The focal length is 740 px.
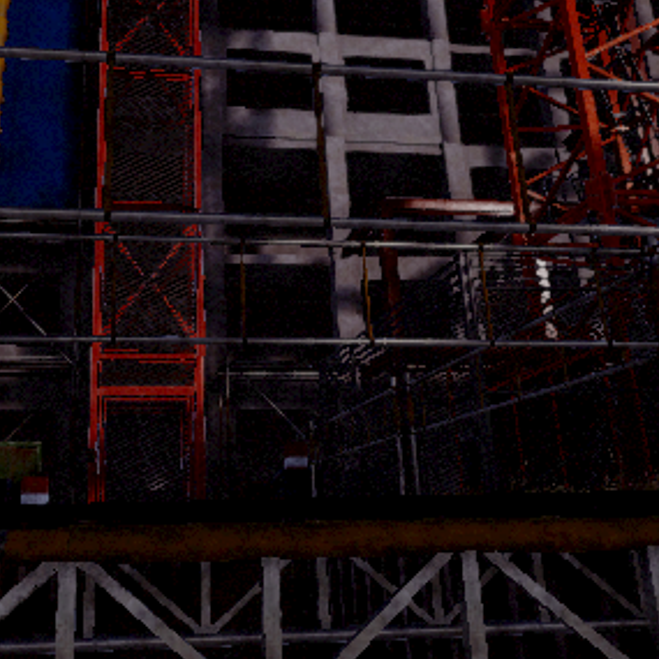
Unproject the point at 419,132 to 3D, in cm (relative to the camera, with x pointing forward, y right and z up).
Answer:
(2516, 280, 657)

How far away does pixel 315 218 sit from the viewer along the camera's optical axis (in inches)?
82.9

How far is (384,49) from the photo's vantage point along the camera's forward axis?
25.7 m

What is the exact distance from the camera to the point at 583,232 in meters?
2.34

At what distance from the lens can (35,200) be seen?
752 inches

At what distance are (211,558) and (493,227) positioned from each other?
1230mm

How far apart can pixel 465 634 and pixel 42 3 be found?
2317 centimetres

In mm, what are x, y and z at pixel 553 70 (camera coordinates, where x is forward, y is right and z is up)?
(27052, 7552, 9074)

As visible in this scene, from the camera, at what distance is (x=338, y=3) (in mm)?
29277

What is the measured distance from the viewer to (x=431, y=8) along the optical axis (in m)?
26.4

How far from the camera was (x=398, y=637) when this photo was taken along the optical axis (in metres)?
3.33

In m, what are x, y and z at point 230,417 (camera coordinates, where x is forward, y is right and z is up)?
(21.07, -2.97, -2.50)

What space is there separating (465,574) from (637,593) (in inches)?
82.8

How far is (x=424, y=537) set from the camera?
194 centimetres

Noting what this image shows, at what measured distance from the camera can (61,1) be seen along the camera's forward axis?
20.8m
